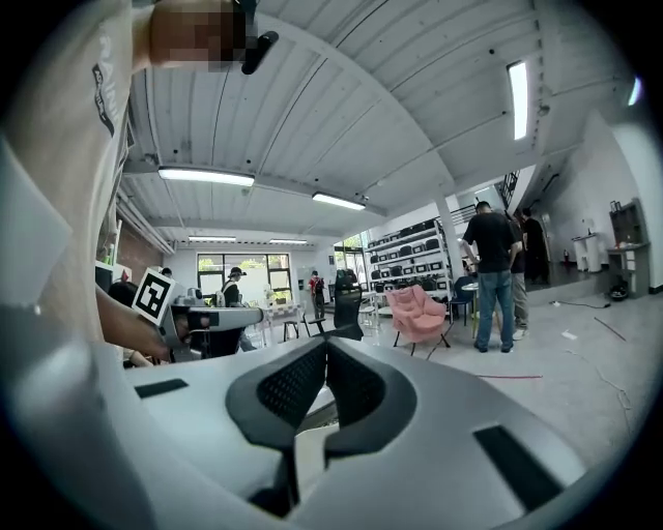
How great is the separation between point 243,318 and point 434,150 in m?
2.756

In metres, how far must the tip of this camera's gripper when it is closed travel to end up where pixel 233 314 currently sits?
0.146

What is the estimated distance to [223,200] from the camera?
2.624 metres

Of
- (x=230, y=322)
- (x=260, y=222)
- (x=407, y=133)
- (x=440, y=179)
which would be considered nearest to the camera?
(x=230, y=322)

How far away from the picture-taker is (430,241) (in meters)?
2.940

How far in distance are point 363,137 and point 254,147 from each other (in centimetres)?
144.5

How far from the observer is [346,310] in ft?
6.096

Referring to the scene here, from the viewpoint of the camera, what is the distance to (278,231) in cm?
419.3

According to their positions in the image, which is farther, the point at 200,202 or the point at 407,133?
the point at 200,202

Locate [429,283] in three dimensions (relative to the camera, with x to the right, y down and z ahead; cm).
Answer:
(216.2, 44.4, 300.1)

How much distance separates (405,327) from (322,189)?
2745 mm

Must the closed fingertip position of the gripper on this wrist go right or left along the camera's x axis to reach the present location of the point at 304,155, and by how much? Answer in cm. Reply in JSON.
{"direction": "left", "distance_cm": 34.0}

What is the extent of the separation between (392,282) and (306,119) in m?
3.704

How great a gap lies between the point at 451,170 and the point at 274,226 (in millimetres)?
4386

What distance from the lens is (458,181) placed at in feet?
8.426

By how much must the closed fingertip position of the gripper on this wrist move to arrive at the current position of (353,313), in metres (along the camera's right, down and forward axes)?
(0.302, 0.535, 1.644)

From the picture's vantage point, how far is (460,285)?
2.475m

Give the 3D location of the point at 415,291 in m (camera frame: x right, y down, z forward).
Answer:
(1.393, 0.462, 2.281)

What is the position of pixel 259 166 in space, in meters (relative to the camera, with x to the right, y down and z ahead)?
(-1.020, -1.434, 2.011)

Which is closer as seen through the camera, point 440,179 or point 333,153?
point 333,153

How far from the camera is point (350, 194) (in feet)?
10.345

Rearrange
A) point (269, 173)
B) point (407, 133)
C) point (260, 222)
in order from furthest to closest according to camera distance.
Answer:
point (260, 222), point (269, 173), point (407, 133)

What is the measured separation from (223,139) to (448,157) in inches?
134.83

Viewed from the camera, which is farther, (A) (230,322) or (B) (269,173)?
(B) (269,173)

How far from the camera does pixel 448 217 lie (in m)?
2.894

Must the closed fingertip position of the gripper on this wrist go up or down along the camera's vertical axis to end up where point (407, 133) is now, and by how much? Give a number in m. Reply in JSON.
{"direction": "up", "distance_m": 1.807}

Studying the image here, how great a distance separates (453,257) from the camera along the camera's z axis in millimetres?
2833
